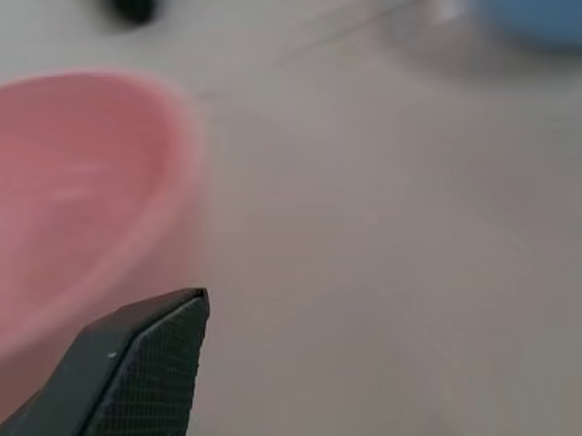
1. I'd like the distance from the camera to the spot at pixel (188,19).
39.3 cm
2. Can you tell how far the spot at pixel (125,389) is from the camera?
7.0 cm
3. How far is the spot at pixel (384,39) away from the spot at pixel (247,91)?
7.3 cm
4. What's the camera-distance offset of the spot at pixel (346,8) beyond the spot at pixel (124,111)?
11.5 cm
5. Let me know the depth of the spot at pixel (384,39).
31.5 cm
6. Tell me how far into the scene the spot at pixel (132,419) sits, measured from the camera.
7.1 cm
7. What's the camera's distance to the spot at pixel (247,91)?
31.2 cm
